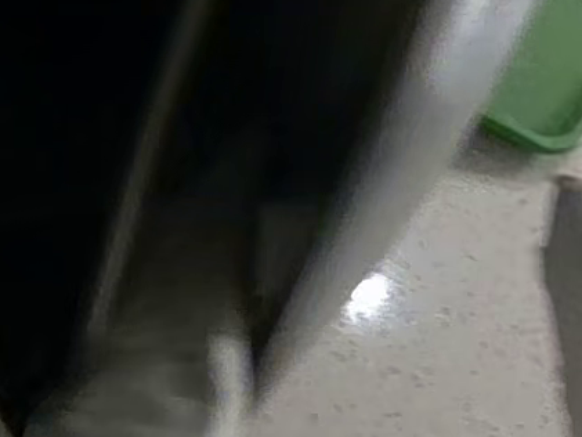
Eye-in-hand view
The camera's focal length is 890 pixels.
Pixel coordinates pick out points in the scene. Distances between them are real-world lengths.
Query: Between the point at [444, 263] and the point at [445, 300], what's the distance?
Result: approximately 1.6 centimetres
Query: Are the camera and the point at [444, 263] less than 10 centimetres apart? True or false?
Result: false
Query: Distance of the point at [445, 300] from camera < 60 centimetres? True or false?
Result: true
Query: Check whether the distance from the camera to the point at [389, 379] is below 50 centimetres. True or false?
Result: true
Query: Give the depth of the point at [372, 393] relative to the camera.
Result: approximately 27.6 centimetres
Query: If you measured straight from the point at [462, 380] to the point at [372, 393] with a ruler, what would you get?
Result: approximately 3.4 centimetres
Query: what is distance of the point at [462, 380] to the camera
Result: approximately 29.0 centimetres
